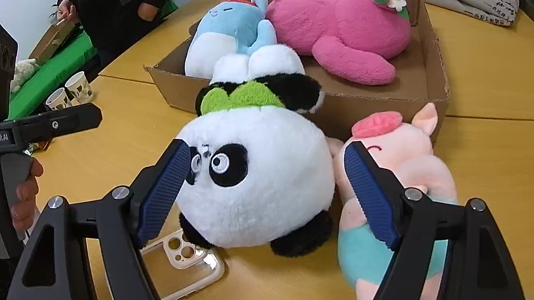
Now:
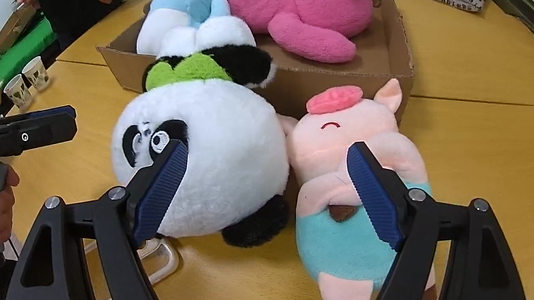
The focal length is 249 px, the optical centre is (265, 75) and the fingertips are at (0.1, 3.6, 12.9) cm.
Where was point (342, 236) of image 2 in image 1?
[380, 247]
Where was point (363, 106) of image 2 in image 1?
[403, 131]
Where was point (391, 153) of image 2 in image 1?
[424, 174]
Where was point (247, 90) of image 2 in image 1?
[299, 116]
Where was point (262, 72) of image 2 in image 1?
[312, 99]
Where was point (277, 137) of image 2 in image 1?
[326, 160]
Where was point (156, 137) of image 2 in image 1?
[216, 159]
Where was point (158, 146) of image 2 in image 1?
[218, 167]
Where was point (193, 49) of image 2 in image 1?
[246, 77]
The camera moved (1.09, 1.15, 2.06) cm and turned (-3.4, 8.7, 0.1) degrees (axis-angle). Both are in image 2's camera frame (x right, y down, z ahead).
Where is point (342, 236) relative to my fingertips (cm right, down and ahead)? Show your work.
Match in image 1: (380, 247)
Lens distortion: too large to triangulate
Depth: about 12.1 cm
Right of the camera: about 4.6 cm
Down from the camera: about 9.7 cm
From the fingertips = (right, down, depth) - fingertips = (4.6, 9.7, 12.1) - (0.1, 3.6, 12.9) = (4.5, 6.1, -0.8) cm
If I closed now, would that point be between the fingertips? no
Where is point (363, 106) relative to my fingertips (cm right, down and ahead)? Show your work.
Match in image 1: (403, 131)
Lens distortion: too large to triangulate
Depth: about 18.0 cm
Right of the camera: about 7.6 cm
Down from the camera: about 2.4 cm
From the fingertips = (right, down, depth) - fingertips = (7.6, 2.4, 18.0) - (0.1, 3.6, 12.9) = (7.5, -1.2, 5.1) cm
If I closed now, would that point be between the fingertips? no
